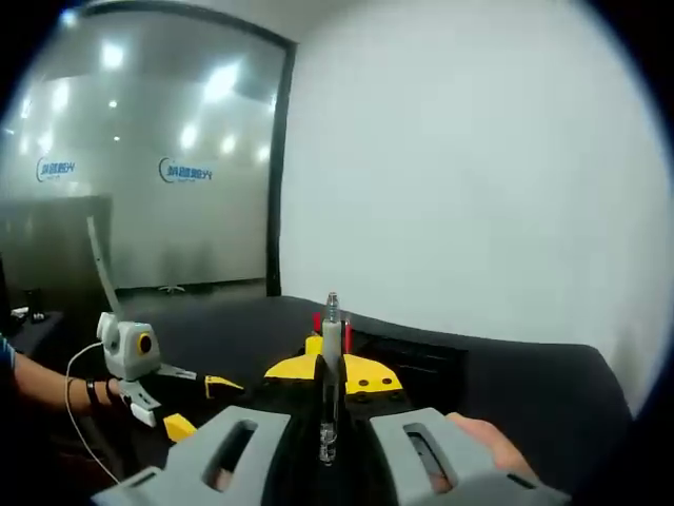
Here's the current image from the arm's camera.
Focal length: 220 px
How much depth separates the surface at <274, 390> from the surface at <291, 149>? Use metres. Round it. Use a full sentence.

Compared with the surface at <274, 390>, the surface at <291, 149> is farther from the lens by 0.89 m.

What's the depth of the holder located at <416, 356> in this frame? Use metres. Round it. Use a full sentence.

The estimated depth of the holder located at <416, 356> from the camera is 0.26 m.

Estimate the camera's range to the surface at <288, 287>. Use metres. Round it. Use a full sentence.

Along the camera's viewing axis, the surface at <288, 287> is 0.99 m out.

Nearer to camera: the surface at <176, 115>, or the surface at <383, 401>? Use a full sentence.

Of the surface at <176, 115> and the surface at <383, 401>, nearest the camera position is the surface at <383, 401>.

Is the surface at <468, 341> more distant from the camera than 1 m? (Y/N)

N

